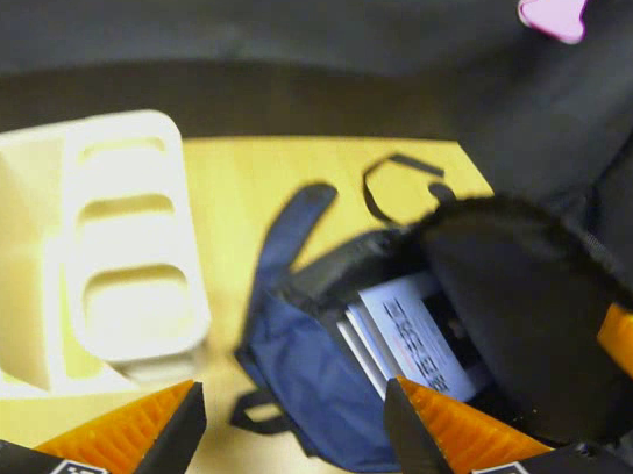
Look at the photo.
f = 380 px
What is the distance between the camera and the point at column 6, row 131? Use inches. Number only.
14.7

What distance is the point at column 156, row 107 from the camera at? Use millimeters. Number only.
441

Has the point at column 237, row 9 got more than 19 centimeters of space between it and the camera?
Yes.

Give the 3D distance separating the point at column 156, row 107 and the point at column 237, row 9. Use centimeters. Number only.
18.6

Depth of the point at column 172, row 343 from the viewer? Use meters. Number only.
0.225

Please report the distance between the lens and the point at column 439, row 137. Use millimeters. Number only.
597

